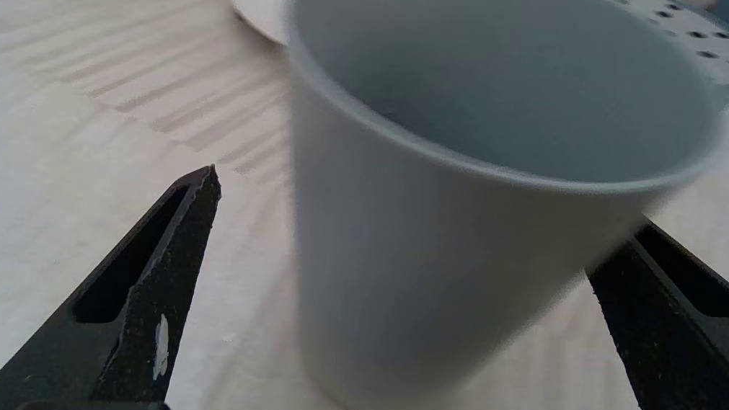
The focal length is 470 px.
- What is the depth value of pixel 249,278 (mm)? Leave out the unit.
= 186
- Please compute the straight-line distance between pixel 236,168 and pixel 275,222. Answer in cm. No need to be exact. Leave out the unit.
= 4
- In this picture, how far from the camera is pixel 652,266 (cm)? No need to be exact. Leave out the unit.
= 9
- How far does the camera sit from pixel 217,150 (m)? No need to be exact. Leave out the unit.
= 0.23
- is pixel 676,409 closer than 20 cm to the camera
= Yes.
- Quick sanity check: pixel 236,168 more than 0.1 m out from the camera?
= Yes.
